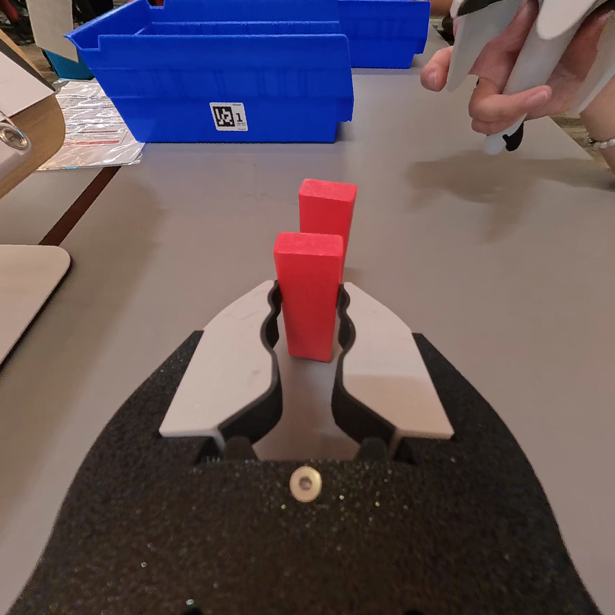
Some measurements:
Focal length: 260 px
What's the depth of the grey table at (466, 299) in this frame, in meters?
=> Approximately 0.206 meters.
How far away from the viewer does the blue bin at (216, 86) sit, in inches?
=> Close to 11.3 inches.
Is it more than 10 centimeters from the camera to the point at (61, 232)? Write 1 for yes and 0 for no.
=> 1
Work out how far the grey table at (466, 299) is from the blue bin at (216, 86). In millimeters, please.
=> Around 341 millimeters.
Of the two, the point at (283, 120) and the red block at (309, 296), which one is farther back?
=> The point at (283, 120), I'd say.
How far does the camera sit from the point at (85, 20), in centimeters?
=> Maybe 211.0 centimeters.
